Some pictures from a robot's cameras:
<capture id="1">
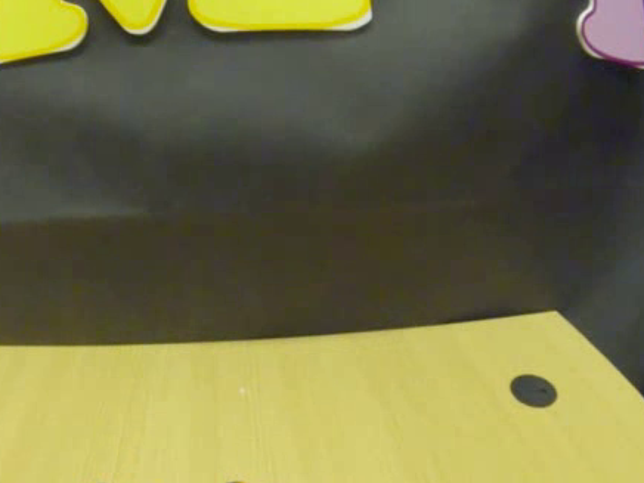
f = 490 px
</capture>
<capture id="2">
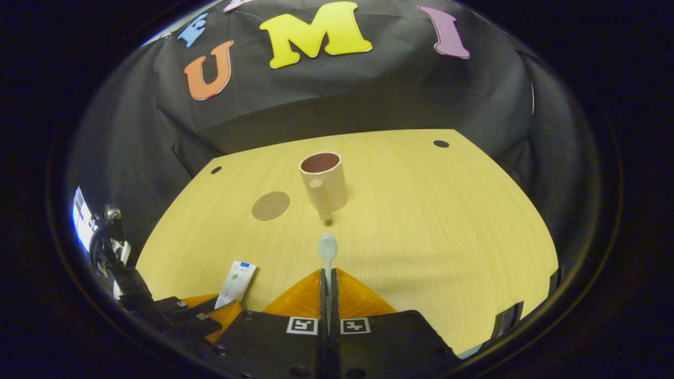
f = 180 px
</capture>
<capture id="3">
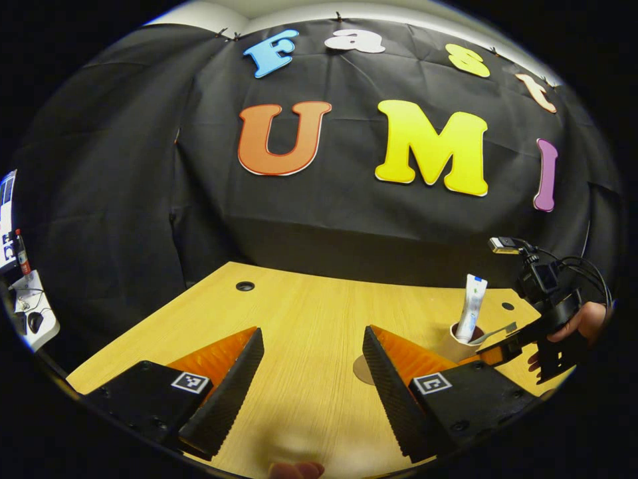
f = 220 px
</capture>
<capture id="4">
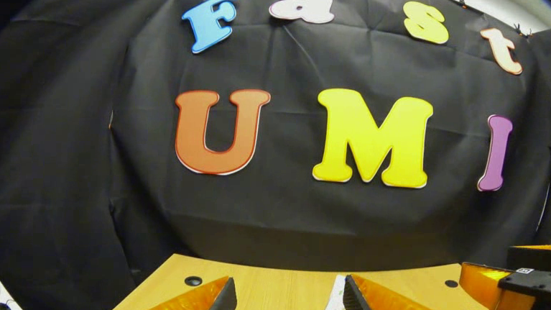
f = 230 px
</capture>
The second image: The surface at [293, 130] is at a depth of 607 millimeters.
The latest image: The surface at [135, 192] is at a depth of 677 millimeters.
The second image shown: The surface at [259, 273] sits 234 millimeters from the camera.
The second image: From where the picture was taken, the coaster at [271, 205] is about 361 millimeters away.
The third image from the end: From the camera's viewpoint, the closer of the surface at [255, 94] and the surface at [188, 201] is the surface at [188, 201].
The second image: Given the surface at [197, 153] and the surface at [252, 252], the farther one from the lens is the surface at [197, 153].
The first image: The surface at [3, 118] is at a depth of 336 millimeters.
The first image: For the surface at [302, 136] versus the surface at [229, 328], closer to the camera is the surface at [302, 136].
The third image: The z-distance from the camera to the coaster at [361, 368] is 280 millimeters.
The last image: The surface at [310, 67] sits 633 millimeters from the camera.
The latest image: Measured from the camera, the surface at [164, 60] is 666 millimeters away.
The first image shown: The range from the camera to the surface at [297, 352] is 457 millimeters.
